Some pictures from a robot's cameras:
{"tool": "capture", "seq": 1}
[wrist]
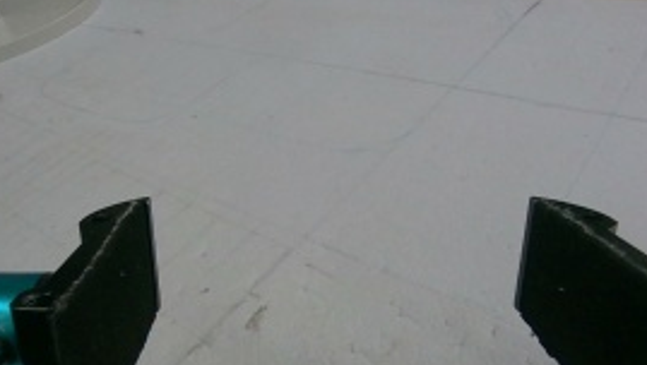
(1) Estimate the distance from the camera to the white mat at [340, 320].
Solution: 6.5 inches
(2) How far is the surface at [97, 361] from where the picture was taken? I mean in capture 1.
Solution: 2.9 inches
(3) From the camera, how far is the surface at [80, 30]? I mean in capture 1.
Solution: 18.3 inches
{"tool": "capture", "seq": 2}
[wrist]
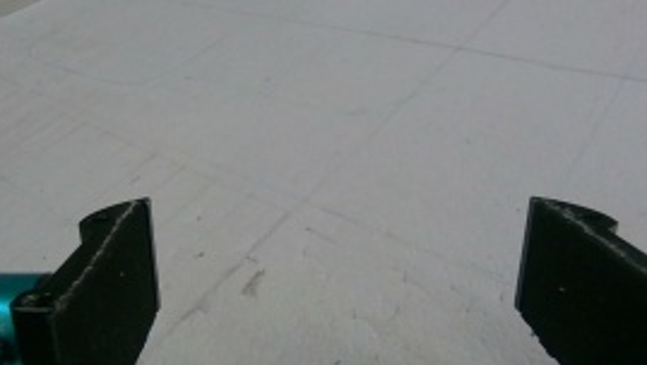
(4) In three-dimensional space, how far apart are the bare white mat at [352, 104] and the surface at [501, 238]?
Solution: 3.9 inches
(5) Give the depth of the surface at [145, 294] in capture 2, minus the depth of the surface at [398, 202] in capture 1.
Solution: -4.4 inches
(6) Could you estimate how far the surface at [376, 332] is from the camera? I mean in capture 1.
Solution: 6.2 inches
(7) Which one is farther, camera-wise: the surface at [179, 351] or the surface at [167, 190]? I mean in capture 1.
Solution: the surface at [167, 190]
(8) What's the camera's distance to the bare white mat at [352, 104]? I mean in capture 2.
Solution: 9.3 inches
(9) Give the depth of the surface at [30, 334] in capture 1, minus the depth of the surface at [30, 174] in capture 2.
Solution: -6.6 inches
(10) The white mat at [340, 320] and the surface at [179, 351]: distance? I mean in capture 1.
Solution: 2.1 inches
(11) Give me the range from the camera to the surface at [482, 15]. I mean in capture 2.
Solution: 11.3 inches
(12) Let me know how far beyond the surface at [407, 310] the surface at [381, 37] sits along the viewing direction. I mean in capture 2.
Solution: 5.4 inches
